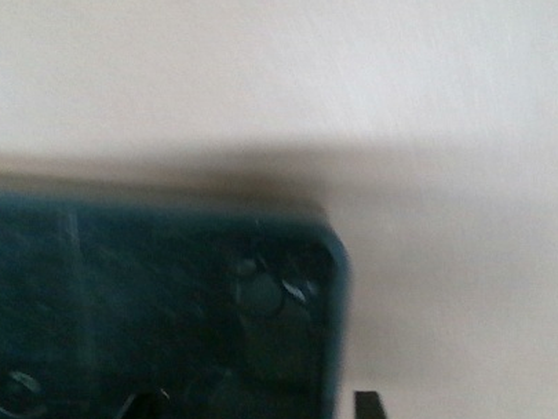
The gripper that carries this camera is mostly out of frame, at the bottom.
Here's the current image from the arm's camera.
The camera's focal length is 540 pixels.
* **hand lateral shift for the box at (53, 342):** Left: 10cm.
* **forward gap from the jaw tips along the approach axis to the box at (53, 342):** 9cm.
